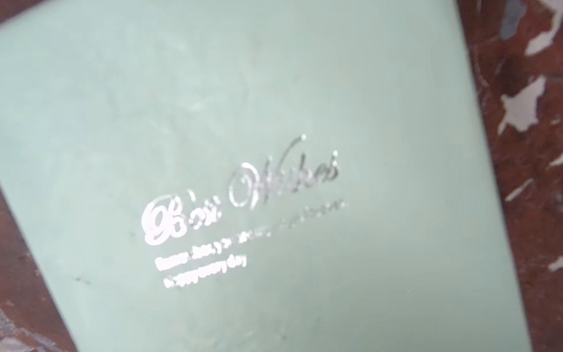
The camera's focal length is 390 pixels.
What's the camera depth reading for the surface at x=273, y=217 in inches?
3 inches

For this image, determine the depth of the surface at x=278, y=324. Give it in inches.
3 inches

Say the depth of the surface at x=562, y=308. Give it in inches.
4 inches

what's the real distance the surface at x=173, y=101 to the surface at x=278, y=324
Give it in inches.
2 inches

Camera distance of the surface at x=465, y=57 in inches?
3 inches

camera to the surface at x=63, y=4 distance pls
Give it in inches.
3 inches

